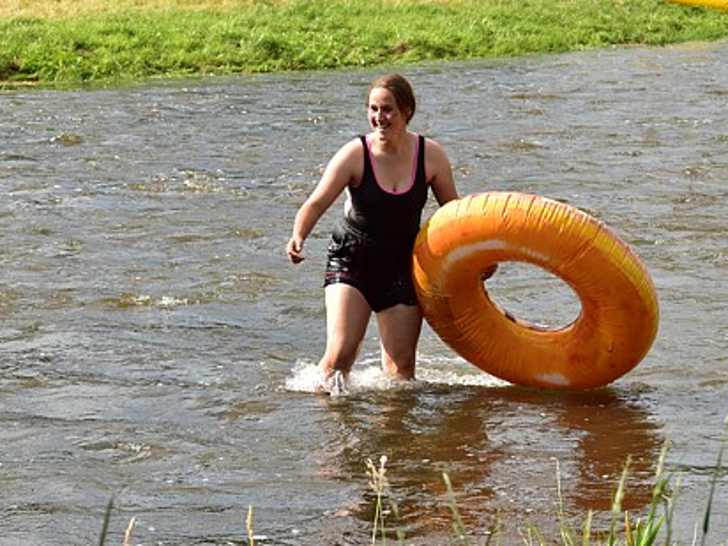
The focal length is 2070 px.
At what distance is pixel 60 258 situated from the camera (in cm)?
1285

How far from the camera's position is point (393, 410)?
9255 millimetres

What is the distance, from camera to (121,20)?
24.6 m

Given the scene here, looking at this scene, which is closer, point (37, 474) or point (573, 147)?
point (37, 474)

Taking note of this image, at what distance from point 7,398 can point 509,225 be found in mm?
2445

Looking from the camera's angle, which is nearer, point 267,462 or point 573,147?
point 267,462

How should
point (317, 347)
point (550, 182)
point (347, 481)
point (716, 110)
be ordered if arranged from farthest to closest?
1. point (716, 110)
2. point (550, 182)
3. point (317, 347)
4. point (347, 481)

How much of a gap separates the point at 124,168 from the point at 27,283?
4496mm

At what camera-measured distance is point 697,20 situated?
27225 millimetres

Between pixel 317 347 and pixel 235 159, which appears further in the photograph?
pixel 235 159

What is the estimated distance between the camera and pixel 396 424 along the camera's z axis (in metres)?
9.01

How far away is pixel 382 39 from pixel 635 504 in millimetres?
17393

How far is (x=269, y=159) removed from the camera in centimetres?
1700

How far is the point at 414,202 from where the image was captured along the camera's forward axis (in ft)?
30.4

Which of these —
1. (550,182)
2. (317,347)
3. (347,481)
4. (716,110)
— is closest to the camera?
(347,481)

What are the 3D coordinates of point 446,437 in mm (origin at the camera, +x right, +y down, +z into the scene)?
(349, 698, 8798)

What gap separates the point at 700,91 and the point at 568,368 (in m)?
12.3

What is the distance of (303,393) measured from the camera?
960cm

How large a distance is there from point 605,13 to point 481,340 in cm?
1816

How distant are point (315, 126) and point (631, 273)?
405 inches

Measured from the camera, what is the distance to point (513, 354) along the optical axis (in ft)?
31.1

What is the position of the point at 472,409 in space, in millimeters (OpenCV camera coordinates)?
(489, 612, 9310)

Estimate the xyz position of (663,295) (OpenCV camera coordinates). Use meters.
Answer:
(1.69, 0.13, 11.62)
